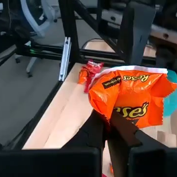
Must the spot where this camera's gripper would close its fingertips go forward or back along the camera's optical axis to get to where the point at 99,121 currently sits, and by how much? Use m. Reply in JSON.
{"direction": "back", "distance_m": 0.024}

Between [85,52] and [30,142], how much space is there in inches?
15.39

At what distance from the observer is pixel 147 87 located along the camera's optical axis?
10.3 centimetres

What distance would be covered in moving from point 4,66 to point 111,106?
2363mm

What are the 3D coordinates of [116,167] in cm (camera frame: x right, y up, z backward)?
(1.4, -3.9, -7.9)

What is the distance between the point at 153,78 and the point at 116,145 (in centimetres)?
5.2

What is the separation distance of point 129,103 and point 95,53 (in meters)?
0.548

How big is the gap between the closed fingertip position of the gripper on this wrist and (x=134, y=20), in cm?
9.6

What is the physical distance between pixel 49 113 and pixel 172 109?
1.114ft

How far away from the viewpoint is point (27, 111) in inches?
61.76

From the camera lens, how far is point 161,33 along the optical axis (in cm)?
16.8

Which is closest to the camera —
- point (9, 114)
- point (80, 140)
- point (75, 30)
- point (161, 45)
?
point (80, 140)

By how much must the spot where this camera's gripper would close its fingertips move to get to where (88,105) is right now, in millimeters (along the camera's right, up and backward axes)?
(-13, -31, -373)

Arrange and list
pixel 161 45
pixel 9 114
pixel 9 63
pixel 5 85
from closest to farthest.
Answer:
pixel 161 45
pixel 9 114
pixel 5 85
pixel 9 63

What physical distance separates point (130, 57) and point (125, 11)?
5.2 cm

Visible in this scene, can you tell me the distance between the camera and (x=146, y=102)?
4.20 inches

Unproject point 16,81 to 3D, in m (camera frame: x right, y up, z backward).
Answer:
(-0.858, 0.078, -1.897)

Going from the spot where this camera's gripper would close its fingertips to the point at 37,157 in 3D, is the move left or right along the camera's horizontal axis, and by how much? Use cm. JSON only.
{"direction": "left", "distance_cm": 2.4}

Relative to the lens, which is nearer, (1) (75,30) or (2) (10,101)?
(1) (75,30)

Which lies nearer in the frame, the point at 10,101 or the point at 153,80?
the point at 153,80

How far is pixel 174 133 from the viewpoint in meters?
0.395

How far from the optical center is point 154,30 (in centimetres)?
17.0

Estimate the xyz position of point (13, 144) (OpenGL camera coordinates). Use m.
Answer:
(-0.184, -0.137, -0.392)

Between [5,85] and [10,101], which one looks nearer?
[10,101]

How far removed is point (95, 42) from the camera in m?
0.719

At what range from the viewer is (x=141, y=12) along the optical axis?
0.146 metres

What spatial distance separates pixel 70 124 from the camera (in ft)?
1.438
